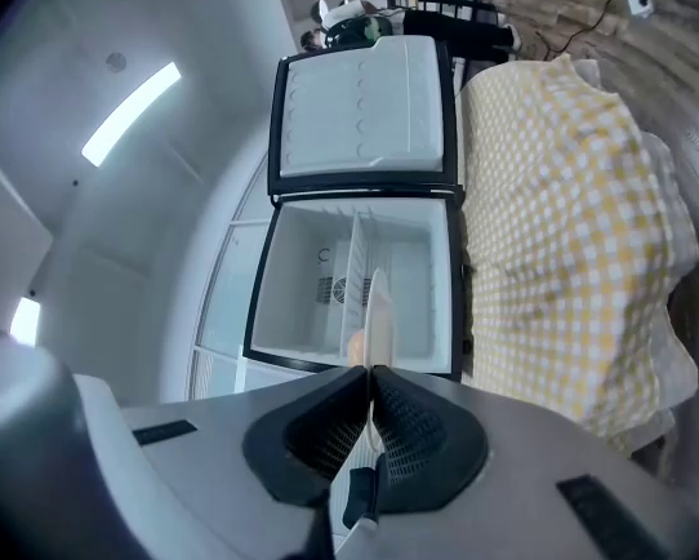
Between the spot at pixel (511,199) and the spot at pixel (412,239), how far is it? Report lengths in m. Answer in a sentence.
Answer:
The distance separating the spot at pixel (412,239) and the spot at pixel (511,199) is roughly 0.391 metres.
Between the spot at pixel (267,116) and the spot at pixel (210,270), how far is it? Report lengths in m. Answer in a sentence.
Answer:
The distance separating the spot at pixel (210,270) and the spot at pixel (267,116) is roughly 2.470 metres.
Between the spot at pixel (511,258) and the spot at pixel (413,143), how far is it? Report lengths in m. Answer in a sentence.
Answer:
The distance separating the spot at pixel (413,143) and the spot at pixel (511,258) is roughly 0.295 metres.
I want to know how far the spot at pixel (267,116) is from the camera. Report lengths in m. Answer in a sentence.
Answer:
From the lens, the spot at pixel (267,116) is about 2.317 metres away.
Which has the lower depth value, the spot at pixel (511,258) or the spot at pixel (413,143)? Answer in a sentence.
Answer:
Of the spot at pixel (511,258) and the spot at pixel (413,143), the shallower in depth is the spot at pixel (511,258).
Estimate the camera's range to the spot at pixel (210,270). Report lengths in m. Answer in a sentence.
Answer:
The spot at pixel (210,270) has a depth from the camera of 1.553 metres.
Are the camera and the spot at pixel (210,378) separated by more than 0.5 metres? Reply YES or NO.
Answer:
YES
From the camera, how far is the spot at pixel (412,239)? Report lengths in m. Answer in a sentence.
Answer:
The spot at pixel (412,239) sits 0.590 metres from the camera.
